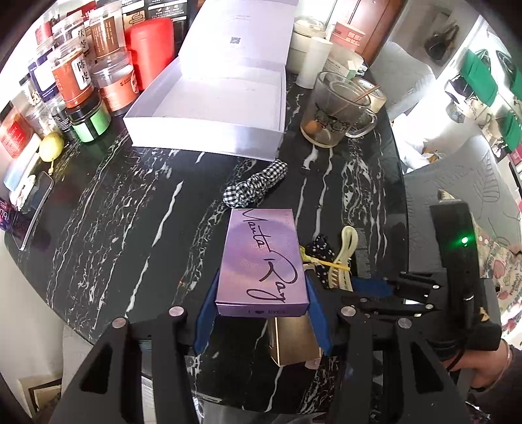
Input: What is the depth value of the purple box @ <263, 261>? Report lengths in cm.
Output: 12.0 centimeters.
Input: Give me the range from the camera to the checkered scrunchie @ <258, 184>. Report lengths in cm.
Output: 22.6 centimeters.
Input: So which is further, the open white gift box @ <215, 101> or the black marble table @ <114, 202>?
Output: The open white gift box.
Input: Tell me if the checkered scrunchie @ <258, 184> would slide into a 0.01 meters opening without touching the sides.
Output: No.
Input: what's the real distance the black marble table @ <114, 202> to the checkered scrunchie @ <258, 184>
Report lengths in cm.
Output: 19.4 centimeters.
